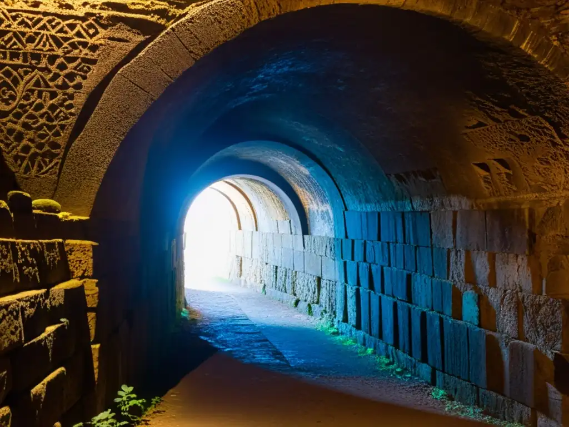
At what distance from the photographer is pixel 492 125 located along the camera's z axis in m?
4.68

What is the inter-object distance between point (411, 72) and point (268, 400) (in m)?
3.71

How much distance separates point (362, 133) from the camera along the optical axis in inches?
258

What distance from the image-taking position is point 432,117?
5.23 m

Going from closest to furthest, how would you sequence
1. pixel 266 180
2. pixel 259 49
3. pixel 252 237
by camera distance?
pixel 259 49 → pixel 266 180 → pixel 252 237

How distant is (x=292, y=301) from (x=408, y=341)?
17.9 ft

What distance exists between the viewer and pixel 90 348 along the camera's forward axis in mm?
3326

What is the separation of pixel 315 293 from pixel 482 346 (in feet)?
18.7

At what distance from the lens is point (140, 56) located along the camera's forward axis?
11.7 feet

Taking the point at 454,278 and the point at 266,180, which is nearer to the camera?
the point at 454,278

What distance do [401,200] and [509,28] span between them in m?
3.61

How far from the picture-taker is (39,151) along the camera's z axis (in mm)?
3555

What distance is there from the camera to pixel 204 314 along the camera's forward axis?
11.0 metres

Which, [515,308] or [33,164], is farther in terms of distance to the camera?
[515,308]

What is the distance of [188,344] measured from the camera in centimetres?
794

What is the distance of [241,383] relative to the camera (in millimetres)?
5973

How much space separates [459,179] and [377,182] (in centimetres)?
183

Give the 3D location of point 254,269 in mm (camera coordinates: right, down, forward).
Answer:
(-924, 1737, 15422)

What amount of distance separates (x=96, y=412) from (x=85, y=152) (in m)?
1.81

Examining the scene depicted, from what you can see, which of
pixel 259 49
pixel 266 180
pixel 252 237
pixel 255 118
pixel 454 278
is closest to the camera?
pixel 259 49

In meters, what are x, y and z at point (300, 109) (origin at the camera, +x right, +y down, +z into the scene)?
(0.22, -1.43, 6.79)

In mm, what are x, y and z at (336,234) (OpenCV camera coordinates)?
(997, 400, 9516)

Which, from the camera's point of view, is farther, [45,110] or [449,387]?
[449,387]
